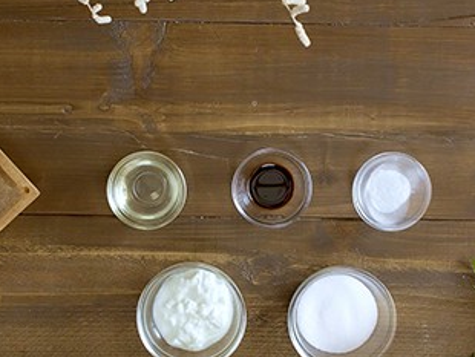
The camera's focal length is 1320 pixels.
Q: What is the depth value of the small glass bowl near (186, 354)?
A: 1.24 meters
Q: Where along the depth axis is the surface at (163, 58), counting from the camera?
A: 1.25 meters
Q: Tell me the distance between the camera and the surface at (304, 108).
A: 1.25 meters
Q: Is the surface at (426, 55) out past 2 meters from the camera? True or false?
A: false
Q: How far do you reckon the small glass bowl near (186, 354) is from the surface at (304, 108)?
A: 0.26 meters
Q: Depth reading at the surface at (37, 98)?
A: 1.25 meters
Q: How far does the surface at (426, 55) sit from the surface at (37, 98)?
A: 0.37 meters
